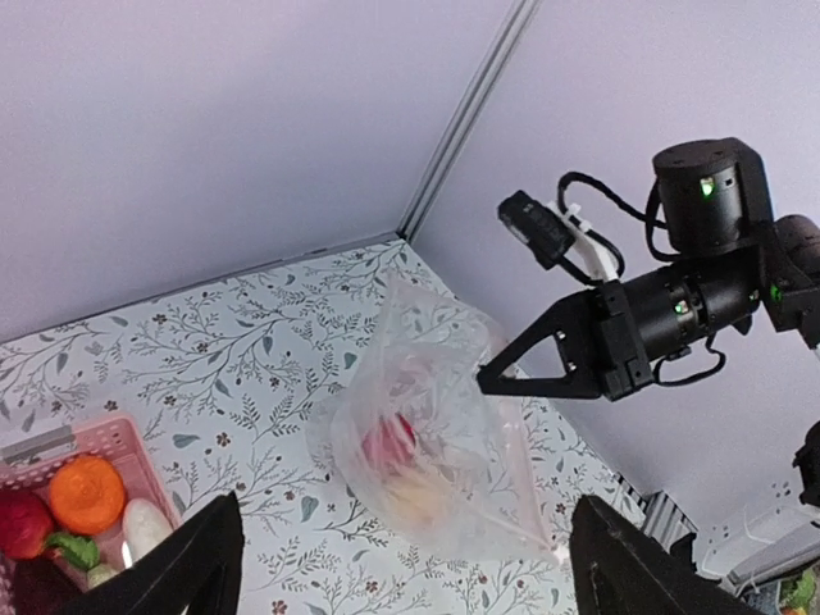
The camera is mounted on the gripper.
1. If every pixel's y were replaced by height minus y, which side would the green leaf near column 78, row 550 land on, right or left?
left
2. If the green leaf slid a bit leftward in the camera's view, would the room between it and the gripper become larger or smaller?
larger
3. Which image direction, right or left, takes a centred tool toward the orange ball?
left
